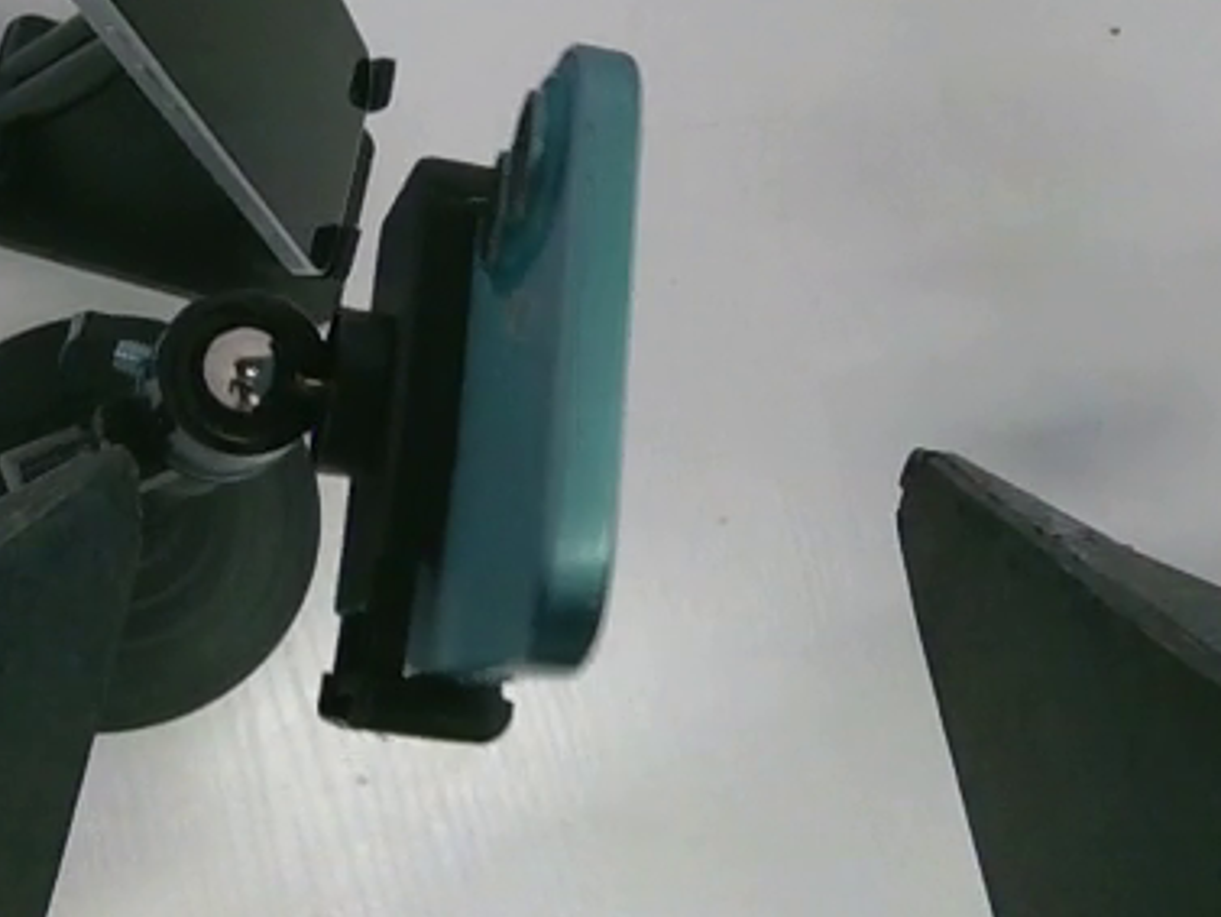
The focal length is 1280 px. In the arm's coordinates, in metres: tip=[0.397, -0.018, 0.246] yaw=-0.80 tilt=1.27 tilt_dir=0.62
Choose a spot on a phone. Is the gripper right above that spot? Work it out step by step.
Phone: at (519, 581)
Where the gripper would land: (518, 481)
Gap right in the image: about -0.003 m
Gap up in the image: about -0.013 m
Image right, in the arm's axes = (cos(yaw), sin(yaw)) = (cos(-0.80), sin(-0.80)) = (0.697, -0.717)
Image up, in the arm's axes = (-sin(yaw), cos(yaw)) = (0.717, 0.697)
Move = gap right * image right + gap up * image up = -0.003 * (0.697, -0.717) + (-0.013) * (0.717, 0.697) = (-0.011, -0.007) m
Target = tip + move = (0.397, -0.018) + (-0.011, -0.007) = (0.386, -0.025) m
Distance to move = sqrt((-0.011)^2 + (-0.007)^2) = 0.013 m
Lined up (within 0.02 m)? 0.013 < 0.02, so yes
